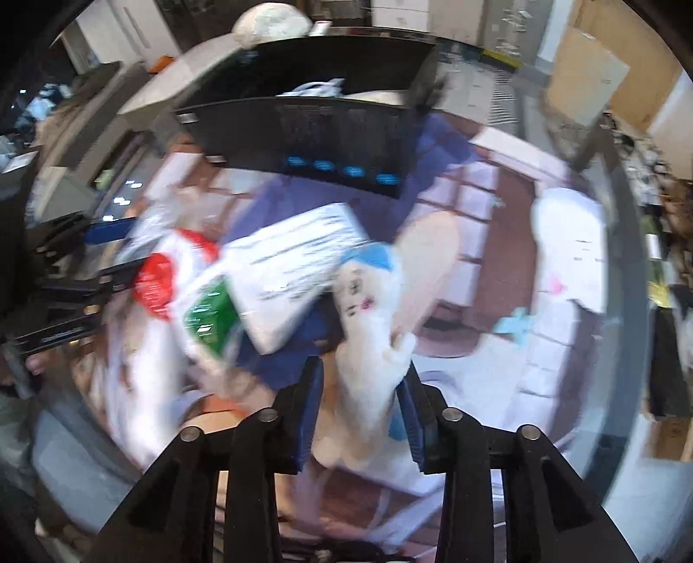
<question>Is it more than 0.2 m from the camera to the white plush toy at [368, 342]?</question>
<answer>no</answer>
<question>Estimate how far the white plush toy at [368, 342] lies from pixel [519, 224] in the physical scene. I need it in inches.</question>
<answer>approx 5.4 in</answer>
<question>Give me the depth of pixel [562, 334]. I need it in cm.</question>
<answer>Its depth is about 13.3 cm.</answer>
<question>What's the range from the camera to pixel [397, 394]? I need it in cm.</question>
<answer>Somewhere near 10.7 cm.</answer>
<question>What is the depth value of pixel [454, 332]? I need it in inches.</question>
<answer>The camera is 5.5 in from pixel [454, 332].</answer>
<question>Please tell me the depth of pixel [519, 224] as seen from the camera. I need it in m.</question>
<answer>I'd say 0.155 m.</answer>
